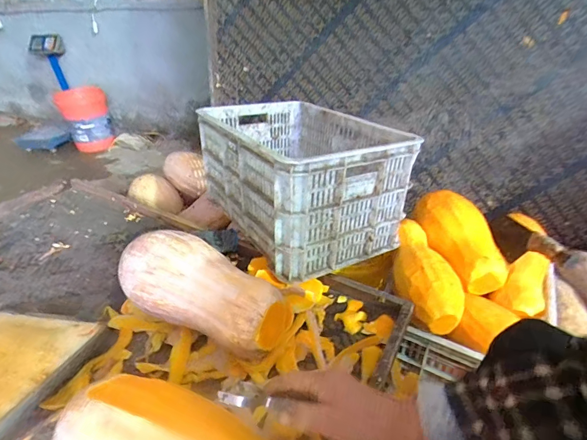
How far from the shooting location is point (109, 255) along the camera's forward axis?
901mm

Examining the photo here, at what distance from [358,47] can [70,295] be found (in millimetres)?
1355

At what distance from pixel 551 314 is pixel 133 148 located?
2.64 meters

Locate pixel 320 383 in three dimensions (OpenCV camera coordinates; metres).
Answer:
(0.029, 0.180, 0.375)

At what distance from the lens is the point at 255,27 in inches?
61.39

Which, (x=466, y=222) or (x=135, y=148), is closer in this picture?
(x=466, y=222)

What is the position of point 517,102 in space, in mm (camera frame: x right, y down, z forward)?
(858, -452, 1309)

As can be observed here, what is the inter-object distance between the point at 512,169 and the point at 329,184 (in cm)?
110.6

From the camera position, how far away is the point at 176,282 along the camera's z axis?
1.980 ft

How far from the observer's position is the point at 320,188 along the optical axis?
2.163ft

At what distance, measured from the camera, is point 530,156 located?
1365mm

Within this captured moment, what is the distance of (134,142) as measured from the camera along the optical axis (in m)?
2.57

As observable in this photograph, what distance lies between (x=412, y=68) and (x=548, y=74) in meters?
0.49

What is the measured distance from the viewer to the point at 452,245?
857 mm

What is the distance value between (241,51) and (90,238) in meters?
1.10

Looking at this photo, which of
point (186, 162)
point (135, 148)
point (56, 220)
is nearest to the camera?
point (56, 220)

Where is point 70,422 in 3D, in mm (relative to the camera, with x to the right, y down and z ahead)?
(-238, 217, 365)

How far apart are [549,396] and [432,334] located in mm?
444

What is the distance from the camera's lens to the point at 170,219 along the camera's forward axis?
1.00 m

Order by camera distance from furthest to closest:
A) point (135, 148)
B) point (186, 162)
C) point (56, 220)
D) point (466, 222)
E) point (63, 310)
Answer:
point (135, 148), point (186, 162), point (56, 220), point (466, 222), point (63, 310)

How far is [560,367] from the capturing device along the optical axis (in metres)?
0.32

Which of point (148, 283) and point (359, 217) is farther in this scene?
point (359, 217)

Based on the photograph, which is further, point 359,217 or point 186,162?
point 186,162
